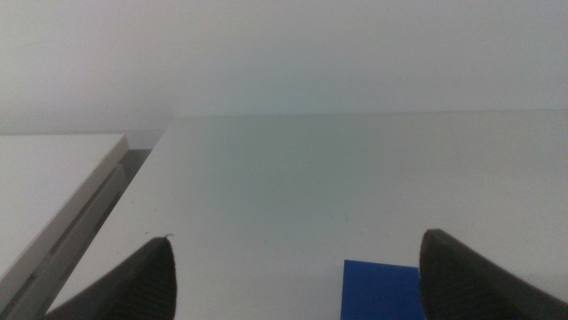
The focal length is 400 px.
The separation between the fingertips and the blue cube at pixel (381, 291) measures 17 cm.
